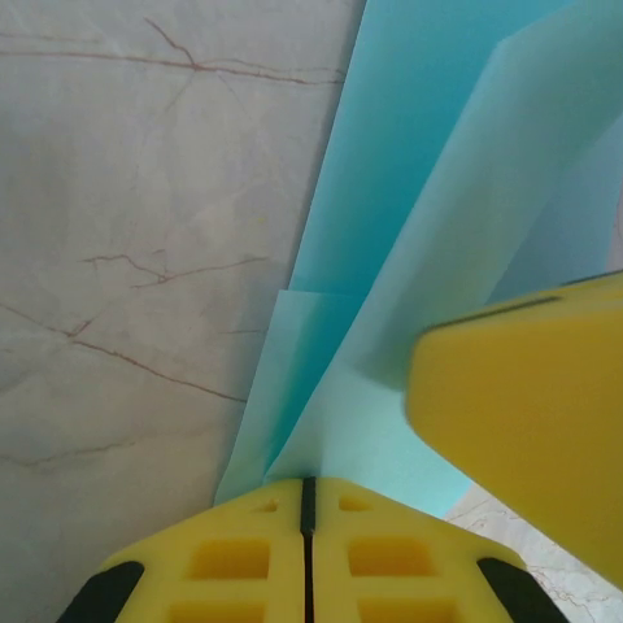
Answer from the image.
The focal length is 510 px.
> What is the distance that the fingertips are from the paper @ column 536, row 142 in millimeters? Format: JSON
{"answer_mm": 92}
